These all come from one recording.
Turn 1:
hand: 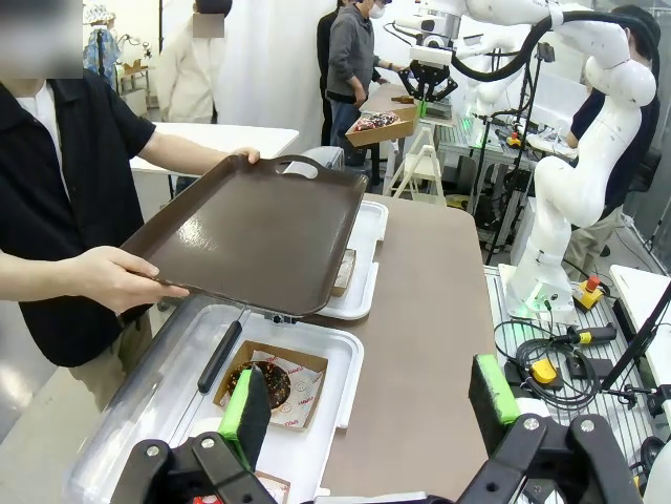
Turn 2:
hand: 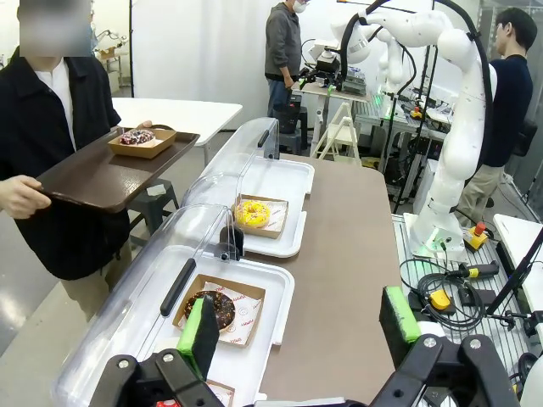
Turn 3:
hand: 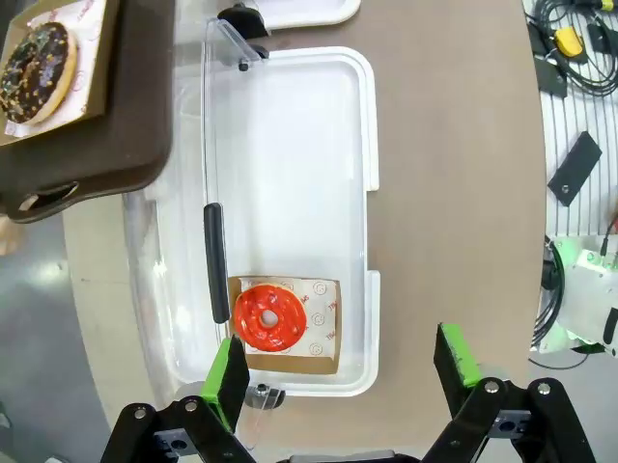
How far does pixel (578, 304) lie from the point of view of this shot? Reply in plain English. 0.48m from the camera.
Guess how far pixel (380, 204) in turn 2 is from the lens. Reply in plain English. Pixel (380, 204) in turn 2 sits about 0.91m away.
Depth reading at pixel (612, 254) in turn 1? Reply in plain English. Depth: 2.65m.
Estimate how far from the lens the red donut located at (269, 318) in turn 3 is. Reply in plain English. Roughly 0.44m.
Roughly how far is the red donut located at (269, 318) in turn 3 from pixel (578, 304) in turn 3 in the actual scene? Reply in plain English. Looks like 0.53m.
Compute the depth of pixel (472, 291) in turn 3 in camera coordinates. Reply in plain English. Around 0.44m.
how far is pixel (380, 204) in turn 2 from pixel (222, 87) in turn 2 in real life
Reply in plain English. Looks like 2.57m.
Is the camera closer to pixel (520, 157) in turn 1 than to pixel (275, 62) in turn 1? Yes
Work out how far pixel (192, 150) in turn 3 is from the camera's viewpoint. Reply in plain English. That's 0.44m.
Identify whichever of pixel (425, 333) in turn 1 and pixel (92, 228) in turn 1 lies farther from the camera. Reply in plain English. pixel (425, 333) in turn 1
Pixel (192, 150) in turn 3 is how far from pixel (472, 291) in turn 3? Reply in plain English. They're about 0.43m apart.
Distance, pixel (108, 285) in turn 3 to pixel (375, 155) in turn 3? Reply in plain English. Around 0.45m.
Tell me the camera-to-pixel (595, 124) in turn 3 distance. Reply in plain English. Its depth is about 0.50m.
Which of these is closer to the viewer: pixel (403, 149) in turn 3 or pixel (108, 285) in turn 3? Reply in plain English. Pixel (403, 149) in turn 3 is in front.
